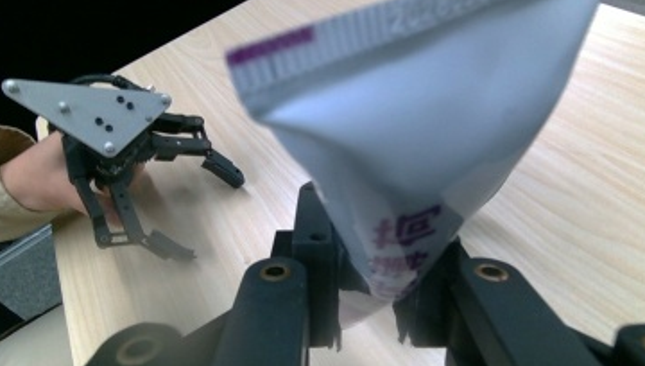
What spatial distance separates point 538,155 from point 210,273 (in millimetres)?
285

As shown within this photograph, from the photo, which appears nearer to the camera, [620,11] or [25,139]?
[25,139]

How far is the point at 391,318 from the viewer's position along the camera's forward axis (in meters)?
0.263

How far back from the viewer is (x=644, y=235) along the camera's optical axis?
0.850 feet

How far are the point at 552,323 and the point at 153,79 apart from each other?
561 mm

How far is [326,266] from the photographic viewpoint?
80 mm

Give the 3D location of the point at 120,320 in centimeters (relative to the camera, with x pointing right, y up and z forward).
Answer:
(-16.1, -11.0, 31.0)

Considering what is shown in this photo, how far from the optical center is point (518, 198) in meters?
0.297

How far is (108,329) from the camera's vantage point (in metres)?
0.308

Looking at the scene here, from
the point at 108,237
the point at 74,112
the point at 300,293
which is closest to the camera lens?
the point at 300,293

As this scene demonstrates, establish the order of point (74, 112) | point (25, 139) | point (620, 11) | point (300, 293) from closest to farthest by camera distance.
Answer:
point (300, 293), point (74, 112), point (25, 139), point (620, 11)

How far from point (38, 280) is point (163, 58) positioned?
1.013 metres

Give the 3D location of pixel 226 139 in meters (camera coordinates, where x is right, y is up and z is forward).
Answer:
(-0.102, 0.047, 0.417)

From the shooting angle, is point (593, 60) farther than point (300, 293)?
Yes

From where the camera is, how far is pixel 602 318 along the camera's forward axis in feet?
0.773

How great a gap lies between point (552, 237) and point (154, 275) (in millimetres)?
313

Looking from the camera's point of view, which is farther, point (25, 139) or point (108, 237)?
point (25, 139)

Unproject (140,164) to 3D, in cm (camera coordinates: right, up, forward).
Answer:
(-16.1, 1.7, 34.6)

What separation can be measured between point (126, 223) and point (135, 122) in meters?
0.081

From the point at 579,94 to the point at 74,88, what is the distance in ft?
1.309

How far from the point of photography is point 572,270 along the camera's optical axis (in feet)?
0.841

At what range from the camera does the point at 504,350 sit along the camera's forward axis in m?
0.054

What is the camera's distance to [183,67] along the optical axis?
0.528 metres
